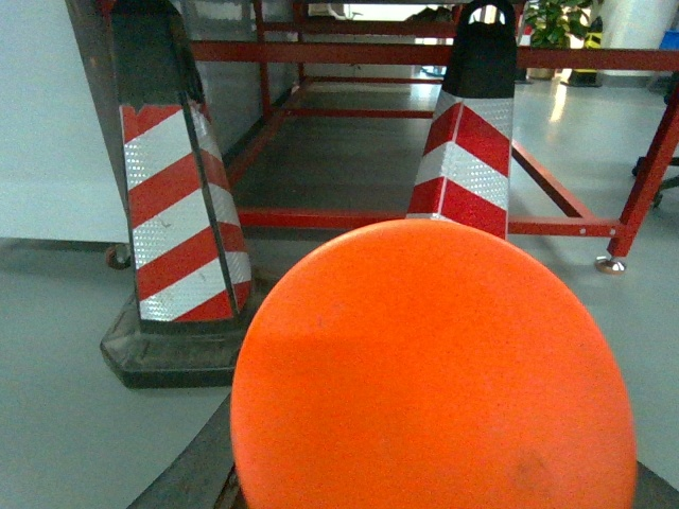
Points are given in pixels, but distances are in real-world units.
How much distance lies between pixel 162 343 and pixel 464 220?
63.3cm

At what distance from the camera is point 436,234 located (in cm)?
7.1

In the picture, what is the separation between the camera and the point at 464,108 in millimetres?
722

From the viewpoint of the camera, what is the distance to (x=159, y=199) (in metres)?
0.737

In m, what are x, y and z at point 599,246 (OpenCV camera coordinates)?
(0.817, -0.065, 1.373)

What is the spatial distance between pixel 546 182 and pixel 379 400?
5.236 feet

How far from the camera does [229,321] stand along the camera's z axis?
86.1 cm

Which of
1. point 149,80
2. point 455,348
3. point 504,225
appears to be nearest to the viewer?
point 455,348

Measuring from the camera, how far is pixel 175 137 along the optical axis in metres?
0.700

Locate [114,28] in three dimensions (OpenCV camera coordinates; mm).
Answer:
(-346, -357, 635)

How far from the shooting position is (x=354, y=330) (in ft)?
0.238

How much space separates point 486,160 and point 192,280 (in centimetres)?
58.4

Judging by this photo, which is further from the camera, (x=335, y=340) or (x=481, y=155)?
(x=481, y=155)

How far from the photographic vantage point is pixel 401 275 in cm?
7.1

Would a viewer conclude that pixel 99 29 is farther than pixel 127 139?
Yes

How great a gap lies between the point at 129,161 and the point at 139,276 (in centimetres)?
21.8

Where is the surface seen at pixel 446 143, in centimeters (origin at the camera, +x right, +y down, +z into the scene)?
(17.6, -21.8, 75.8)

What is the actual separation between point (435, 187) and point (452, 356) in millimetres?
760

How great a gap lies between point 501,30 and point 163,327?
810 millimetres

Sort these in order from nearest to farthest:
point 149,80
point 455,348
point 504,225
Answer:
point 455,348, point 149,80, point 504,225

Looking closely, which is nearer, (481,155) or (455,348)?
(455,348)

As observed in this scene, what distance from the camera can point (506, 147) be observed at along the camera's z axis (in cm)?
76.3

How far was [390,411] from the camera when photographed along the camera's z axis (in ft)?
0.228
